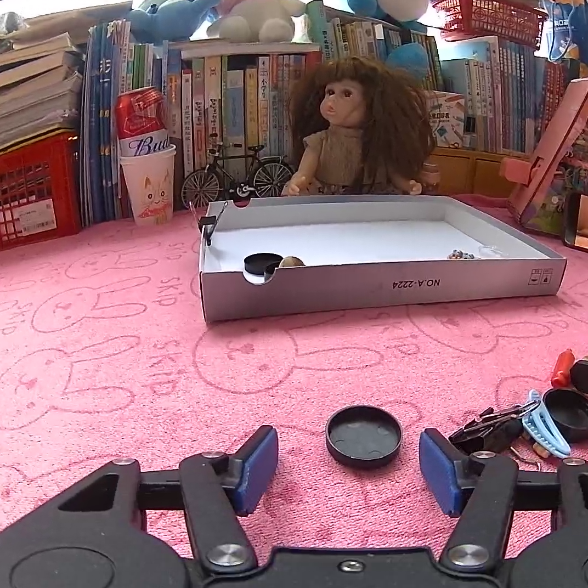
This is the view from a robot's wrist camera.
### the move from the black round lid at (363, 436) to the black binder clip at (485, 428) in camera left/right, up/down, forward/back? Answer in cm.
5.4 cm right; 0.4 cm up; 0.6 cm back

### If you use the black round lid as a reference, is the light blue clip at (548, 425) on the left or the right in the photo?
Right

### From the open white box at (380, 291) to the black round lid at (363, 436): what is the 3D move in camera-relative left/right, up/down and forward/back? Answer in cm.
1.5 cm left; 7.7 cm down; 10.7 cm back

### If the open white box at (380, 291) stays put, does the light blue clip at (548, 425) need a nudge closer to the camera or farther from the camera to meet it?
Farther

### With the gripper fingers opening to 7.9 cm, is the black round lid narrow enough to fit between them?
Yes

